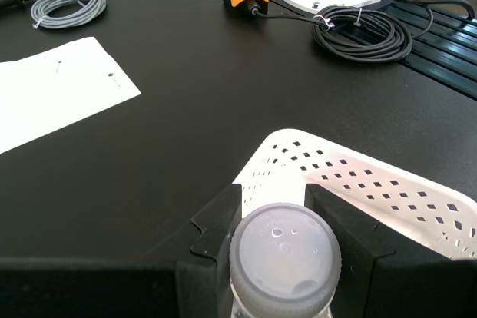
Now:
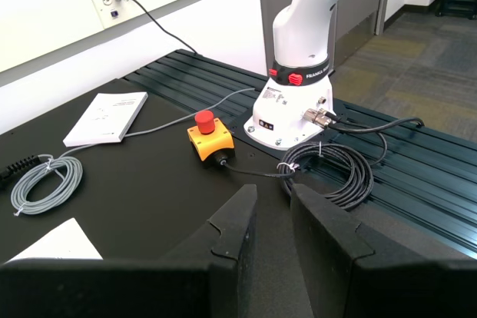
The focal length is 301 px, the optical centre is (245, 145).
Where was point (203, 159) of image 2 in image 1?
[234, 5]
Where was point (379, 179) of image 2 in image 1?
[417, 52]
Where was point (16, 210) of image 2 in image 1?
[35, 22]
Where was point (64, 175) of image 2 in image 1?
[86, 4]
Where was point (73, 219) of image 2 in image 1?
[93, 37]
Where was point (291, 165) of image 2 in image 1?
[326, 21]
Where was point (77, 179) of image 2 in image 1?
[100, 7]
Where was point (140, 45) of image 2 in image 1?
out of view
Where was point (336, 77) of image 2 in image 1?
hidden
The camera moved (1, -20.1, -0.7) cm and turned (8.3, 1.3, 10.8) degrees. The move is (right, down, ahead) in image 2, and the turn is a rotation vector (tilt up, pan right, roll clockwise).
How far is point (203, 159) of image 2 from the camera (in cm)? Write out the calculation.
In image 1: (234, 5)
Lens distortion: small
With the camera's turn undone = (234, 5) rotated by (-8.3, -1.3, -10.8) degrees = (207, 59)
Disparity in y = 59 - 159 = -100 px
Pixels from centre = 59 - 145 = -86 px
Depth = (focal length * move down - pixels from centre * move ahead) / disparity = (301 * (-20.1) - (-86) * (-0.7)) / (-100) = (-6050.1 - 60.2) / (-100) = -6110.3 / (-100) = 61.1 cm
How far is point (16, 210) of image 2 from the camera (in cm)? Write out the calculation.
In image 1: (35, 22)
Lens distortion: small
With the camera's turn undone = (35, 22) rotated by (-8.3, -1.3, -10.8) degrees = (18, 109)
Disparity in y = 109 - 210 = -101 px
Pixels from centre = 109 - 145 = -36 px
Depth = (focal length * move down - pixels from centre * move ahead) / disparity = (301 * (-20.1) - (-36) * (-0.7)) / (-101) = (-6050.1 - 25.2) / (-101) = -6075.3 / (-101) = 60.2 cm
